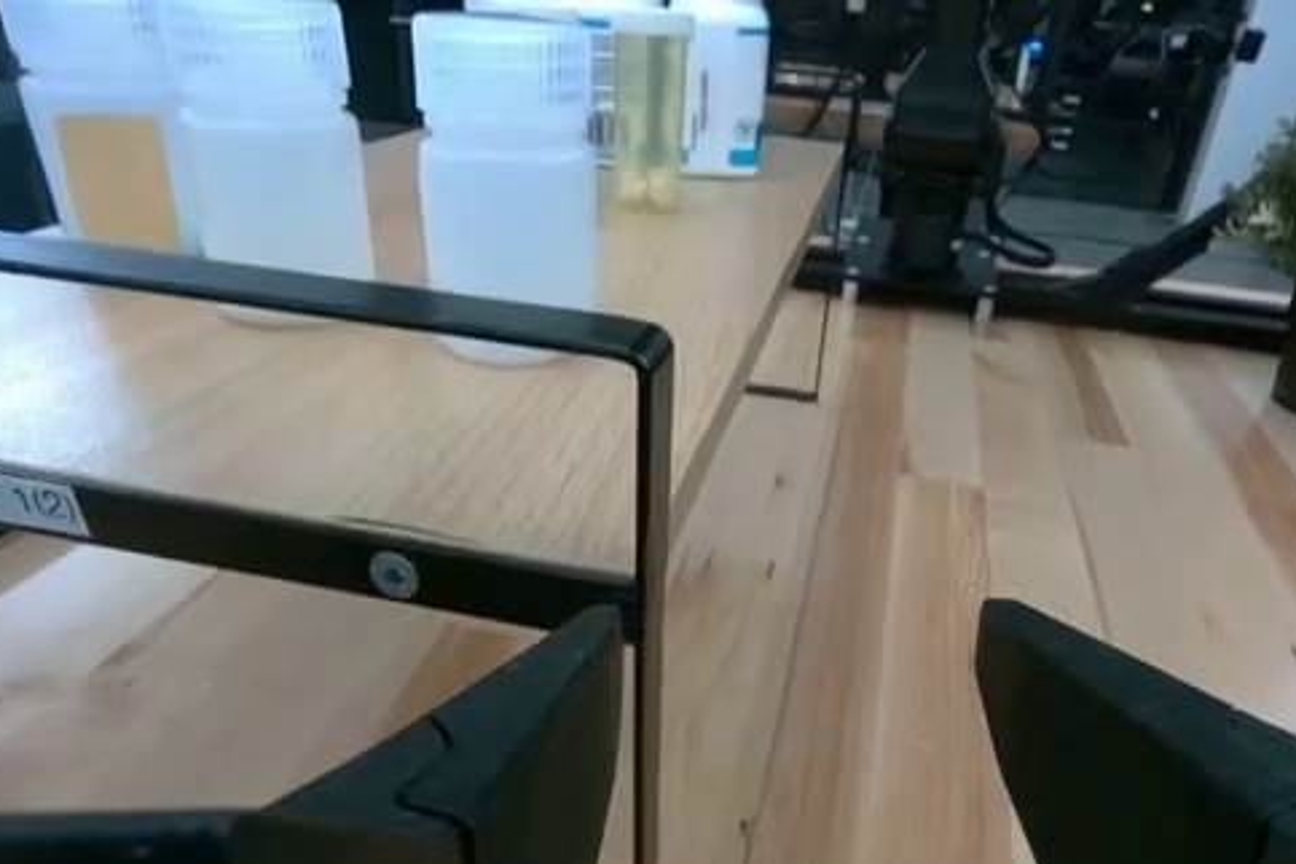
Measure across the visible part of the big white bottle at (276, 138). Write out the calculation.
Physical size ≈ 3.0 cm
Edge pixels: (189, 152), (354, 126)
Apparent size = sqrt((354 - 189)^2 + (152 - 126)^2) = 167 px
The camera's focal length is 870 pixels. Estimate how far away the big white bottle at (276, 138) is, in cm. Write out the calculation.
Depth = focal length * physical size / apparent size = 870 * 3.0 / 167 = 15.6 cm
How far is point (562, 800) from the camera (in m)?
0.080
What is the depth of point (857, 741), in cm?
29.3
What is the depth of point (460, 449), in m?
0.143
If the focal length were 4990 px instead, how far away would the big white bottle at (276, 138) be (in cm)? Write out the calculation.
Depth = focal length * physical size / apparent size = 4990 * 3.0 / 167 = 89.6 cm
